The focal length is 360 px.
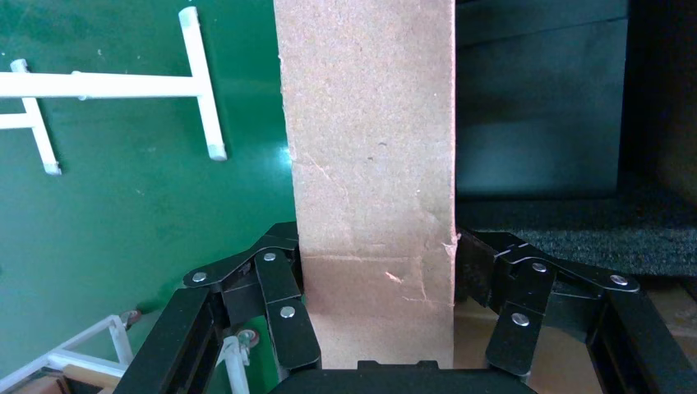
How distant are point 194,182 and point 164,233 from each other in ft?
1.20

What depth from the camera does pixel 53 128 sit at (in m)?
1.70

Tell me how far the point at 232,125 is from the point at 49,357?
1196mm

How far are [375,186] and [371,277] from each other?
34 mm

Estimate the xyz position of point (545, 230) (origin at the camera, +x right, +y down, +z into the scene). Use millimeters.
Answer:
(175, 26, 319)

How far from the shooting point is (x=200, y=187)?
4.893ft

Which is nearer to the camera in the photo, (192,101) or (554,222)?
(554,222)

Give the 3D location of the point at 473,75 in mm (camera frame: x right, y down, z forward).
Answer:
(129, -130, 370)

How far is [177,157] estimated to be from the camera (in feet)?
4.84

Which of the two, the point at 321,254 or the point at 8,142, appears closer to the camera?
the point at 321,254

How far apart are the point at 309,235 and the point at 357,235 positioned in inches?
0.69

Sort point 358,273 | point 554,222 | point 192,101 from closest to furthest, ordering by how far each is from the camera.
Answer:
point 358,273, point 554,222, point 192,101

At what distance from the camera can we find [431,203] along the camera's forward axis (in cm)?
12.0

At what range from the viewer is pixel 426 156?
4.63 inches

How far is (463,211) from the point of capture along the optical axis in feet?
1.31

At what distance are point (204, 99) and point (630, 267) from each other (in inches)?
53.04

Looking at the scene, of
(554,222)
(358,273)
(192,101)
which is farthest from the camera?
(192,101)

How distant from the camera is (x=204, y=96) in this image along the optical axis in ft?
4.29

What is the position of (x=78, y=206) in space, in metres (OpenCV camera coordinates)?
(-1.410, 0.026, 1.843)

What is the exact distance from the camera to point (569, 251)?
0.31 metres

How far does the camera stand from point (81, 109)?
1.59m

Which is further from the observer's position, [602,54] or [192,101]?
[192,101]

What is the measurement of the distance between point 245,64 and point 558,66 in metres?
1.09
